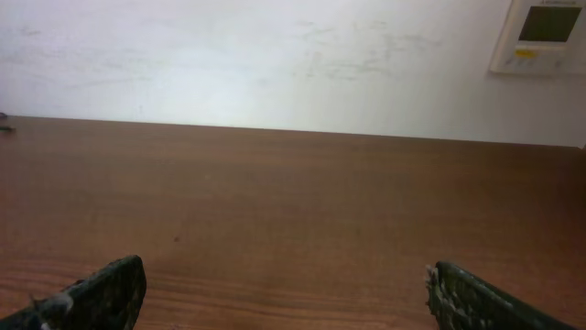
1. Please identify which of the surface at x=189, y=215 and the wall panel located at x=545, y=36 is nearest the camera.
the surface at x=189, y=215
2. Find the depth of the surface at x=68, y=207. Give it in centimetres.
38 centimetres
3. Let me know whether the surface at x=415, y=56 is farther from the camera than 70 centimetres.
no
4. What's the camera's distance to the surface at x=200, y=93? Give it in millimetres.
606 millimetres
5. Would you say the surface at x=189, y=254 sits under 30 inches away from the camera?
yes
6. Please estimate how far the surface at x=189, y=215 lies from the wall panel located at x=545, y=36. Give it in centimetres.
64 centimetres
